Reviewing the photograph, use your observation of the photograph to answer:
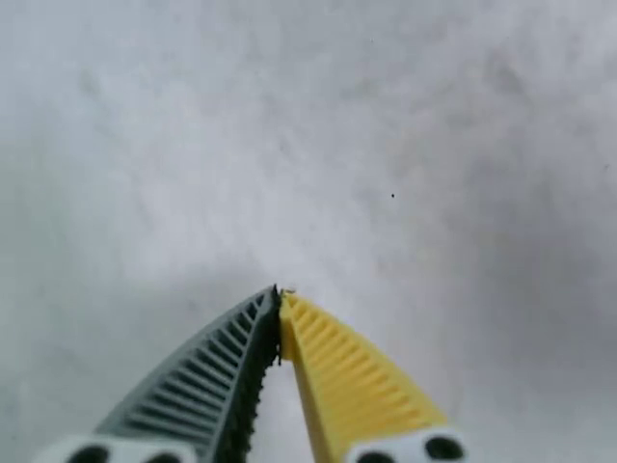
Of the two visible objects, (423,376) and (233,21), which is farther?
(233,21)

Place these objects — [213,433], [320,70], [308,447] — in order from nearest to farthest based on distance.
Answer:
[213,433] < [308,447] < [320,70]

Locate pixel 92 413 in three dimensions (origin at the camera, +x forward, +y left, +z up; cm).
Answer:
(14.6, 7.3, -6.0)

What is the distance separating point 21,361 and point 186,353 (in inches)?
3.54

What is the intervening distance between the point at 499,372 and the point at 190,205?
11.9 centimetres

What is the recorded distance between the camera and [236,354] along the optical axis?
4.07 inches

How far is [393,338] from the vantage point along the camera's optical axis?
14.5 cm

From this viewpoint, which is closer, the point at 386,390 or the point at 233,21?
the point at 386,390

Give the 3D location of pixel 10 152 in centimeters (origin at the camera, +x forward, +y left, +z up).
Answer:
(16.3, 11.2, 3.0)

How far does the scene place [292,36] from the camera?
16.4 centimetres

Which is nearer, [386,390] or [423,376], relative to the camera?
[386,390]

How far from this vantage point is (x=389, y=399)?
0.088m

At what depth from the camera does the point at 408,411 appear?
0.278 feet

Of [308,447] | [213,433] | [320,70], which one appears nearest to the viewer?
[213,433]

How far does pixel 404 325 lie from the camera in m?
0.145

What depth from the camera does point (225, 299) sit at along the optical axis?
150 mm

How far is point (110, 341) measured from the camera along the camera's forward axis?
149mm

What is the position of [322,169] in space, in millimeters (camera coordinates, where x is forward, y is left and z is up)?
(155, -4, 23)

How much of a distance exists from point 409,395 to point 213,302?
8.2 centimetres

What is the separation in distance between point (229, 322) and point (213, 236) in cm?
4.9

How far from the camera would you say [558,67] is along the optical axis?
0.157m

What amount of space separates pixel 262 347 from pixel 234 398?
0.89 inches

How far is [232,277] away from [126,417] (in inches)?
2.86
